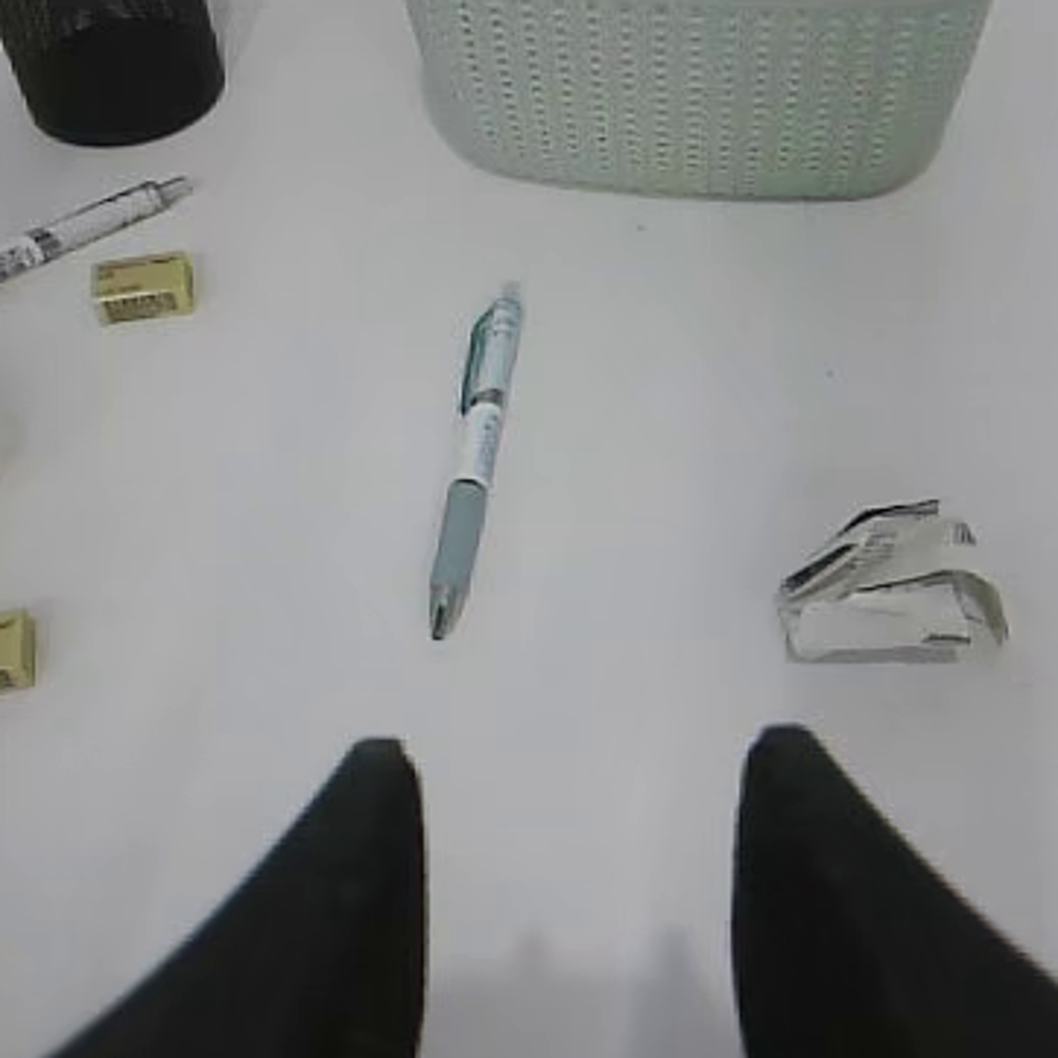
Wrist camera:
**Question:** Planning a pinch grasp on the waste paper: how wide is it?
[A] 5.7 centimeters
[B] 3.5 centimeters
**Answer:** A

**Question:** Please estimate how far the blue pen @ (477, 451) lies from the waste paper @ (889, 591).
[A] 13.0 centimeters
[B] 21.2 centimeters
**Answer:** A

